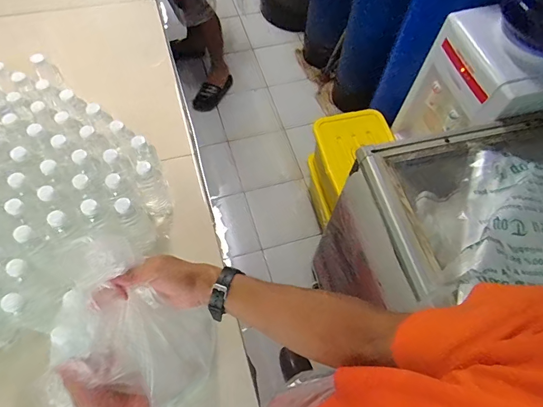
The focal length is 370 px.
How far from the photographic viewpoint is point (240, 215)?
1.686 m

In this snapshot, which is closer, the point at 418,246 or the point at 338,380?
the point at 338,380

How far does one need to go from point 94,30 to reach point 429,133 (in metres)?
1.208

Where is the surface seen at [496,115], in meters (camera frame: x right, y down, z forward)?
(0.595, -0.232, 0.988)

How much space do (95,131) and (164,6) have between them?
52.95 inches

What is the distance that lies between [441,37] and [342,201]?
53.8cm

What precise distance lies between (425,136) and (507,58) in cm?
41.6

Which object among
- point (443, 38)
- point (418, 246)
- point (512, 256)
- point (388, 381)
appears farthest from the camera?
point (443, 38)

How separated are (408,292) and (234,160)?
1262mm

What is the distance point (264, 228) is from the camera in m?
1.686

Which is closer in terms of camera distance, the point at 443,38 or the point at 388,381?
the point at 388,381

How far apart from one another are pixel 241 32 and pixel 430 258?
191.2 cm

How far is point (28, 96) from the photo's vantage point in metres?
0.773

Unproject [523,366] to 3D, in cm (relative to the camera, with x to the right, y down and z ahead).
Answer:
(14.9, 9.7, 22.1)

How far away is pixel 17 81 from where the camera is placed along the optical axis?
0.785 metres

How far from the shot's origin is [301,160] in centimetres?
189.8

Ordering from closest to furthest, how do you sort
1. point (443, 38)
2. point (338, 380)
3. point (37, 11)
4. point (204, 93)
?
1. point (338, 380)
2. point (443, 38)
3. point (37, 11)
4. point (204, 93)

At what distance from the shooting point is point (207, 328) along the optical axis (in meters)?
0.570

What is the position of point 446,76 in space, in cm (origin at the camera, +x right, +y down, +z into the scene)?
(49.8, -36.3, 106.3)

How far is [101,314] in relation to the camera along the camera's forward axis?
456mm

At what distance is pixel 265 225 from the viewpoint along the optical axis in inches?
66.46

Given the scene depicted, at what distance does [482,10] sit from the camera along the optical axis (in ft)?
3.053

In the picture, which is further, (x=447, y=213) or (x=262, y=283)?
(x=447, y=213)
